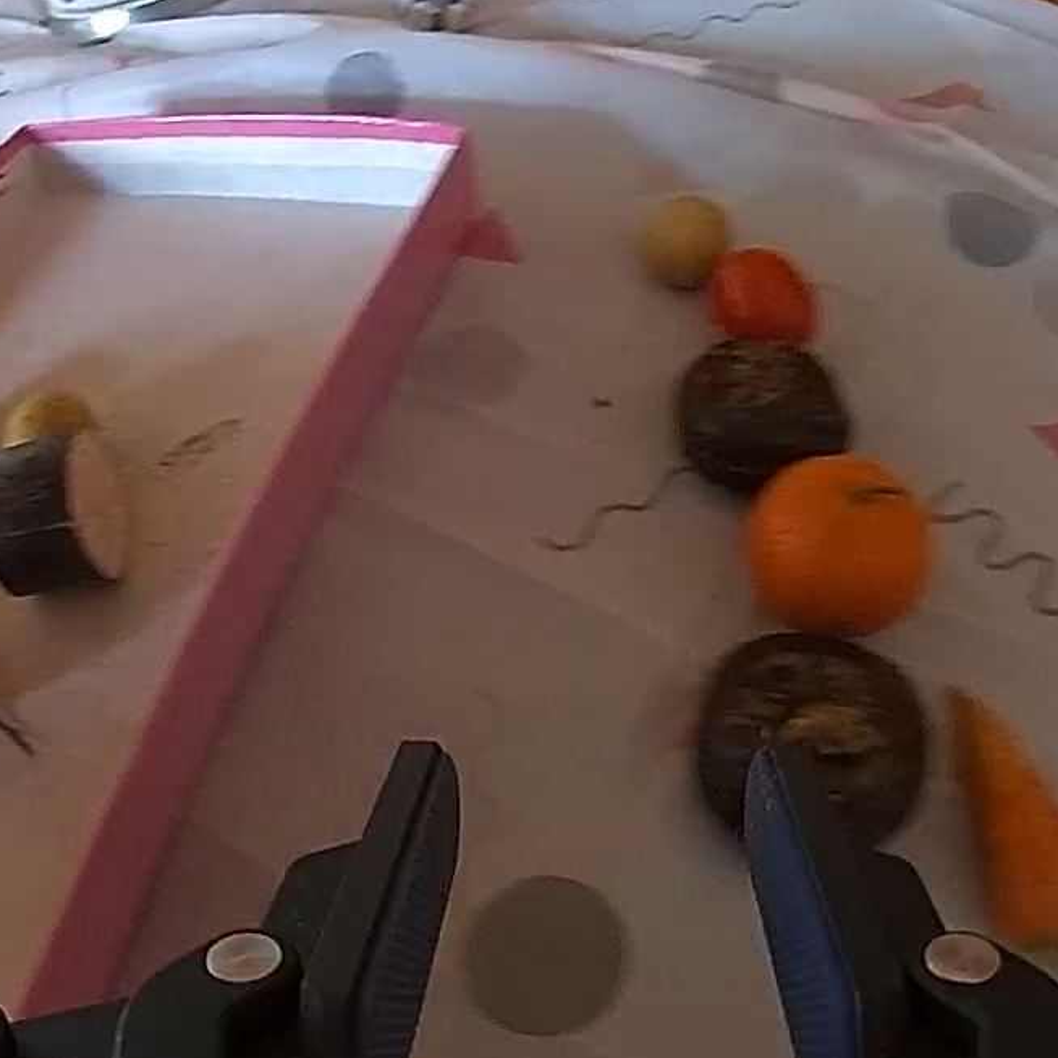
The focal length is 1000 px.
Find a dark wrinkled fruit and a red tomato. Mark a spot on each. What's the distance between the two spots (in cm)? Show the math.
Dark wrinkled fruit: pixel (761, 406), depth ≈ 22.5 cm
Red tomato: pixel (761, 298), depth ≈ 24.8 cm
Gap across the image ≈ 3.0 cm
Depth gap = 24.8 - 22.5 = 2.3 cm
Straight-line distance = sqrt(gap across the image^2 + depth gap^2) = sqrt(3.0^2 + 2.3^2) = 3.8 cm
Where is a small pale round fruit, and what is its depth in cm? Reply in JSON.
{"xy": [688, 232], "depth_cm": 26.9}
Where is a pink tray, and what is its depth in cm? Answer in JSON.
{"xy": [230, 282], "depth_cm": 28.2}
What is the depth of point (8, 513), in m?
0.19
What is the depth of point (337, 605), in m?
0.22
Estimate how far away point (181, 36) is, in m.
0.38
